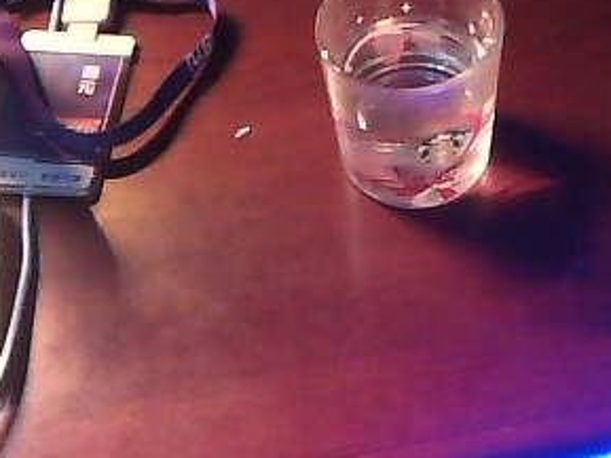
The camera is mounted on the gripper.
Say the depth of point (225, 452). Along the camera's viewing axis, point (225, 452) is 39.8 cm out.
In terms of depth, which comes first from the camera: point (599, 319) or point (227, 167)? Point (599, 319) and point (227, 167) differ in depth, and the closer of them is point (599, 319).
how far away is point (229, 243) from the camera in this shot The scene depth at point (229, 243) is 44.9 cm.
At what distance from the camera does point (83, 399) appear? The range from the camera to point (83, 399) is 41.7 cm.
how far away is point (49, 239) from the camera in this shot Measured from the camera, point (49, 239) is 46.1 cm away.
please estimate depth for point (419, 319) Seen from the camera, point (419, 319) lies at a depth of 41.8 cm.
